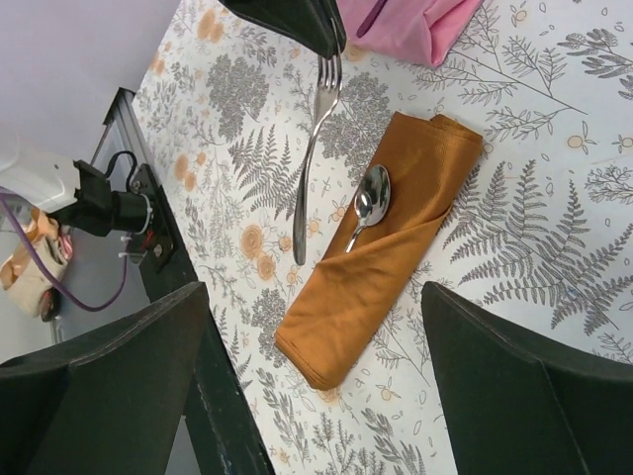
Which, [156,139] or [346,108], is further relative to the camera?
[156,139]

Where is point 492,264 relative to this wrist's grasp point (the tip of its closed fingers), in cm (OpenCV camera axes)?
(12.9, -0.2, 13.2)

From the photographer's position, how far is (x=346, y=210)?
0.374 metres

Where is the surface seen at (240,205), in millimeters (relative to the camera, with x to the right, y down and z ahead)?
(-94, -45, 484)

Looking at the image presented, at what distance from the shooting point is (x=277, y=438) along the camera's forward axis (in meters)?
0.404

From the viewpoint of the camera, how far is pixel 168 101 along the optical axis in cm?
64.3

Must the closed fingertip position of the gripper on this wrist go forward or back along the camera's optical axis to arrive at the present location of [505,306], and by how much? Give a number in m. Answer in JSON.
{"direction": "forward", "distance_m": 0.123}

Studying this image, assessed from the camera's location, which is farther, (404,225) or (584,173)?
(404,225)

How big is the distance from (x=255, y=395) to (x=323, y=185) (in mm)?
243

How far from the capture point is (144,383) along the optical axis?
0.318 ft

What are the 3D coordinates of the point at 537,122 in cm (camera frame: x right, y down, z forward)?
(15.5, -8.4, 27.0)

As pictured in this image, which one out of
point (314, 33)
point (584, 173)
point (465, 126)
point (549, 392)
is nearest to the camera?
point (549, 392)

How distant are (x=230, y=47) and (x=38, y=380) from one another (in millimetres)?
562

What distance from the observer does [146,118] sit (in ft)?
2.269

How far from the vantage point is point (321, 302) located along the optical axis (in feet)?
1.178

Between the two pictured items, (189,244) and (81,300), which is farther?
(81,300)

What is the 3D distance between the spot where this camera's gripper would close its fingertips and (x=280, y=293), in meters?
0.278

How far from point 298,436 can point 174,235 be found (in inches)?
13.61

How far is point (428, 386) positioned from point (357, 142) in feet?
0.738

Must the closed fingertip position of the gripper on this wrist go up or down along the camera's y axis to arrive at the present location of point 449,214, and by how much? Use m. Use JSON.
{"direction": "up", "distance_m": 0.041}

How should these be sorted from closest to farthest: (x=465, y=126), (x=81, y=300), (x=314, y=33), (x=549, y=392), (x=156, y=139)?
1. (x=549, y=392)
2. (x=314, y=33)
3. (x=465, y=126)
4. (x=156, y=139)
5. (x=81, y=300)

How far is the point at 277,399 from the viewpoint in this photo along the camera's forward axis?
41.0 centimetres

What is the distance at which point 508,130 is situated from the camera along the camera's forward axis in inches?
11.12

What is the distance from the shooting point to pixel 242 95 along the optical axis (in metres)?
0.504

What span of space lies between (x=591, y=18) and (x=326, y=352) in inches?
12.40

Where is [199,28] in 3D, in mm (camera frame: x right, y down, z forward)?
(-183, -332, 600)

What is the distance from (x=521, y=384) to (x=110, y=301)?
750 mm
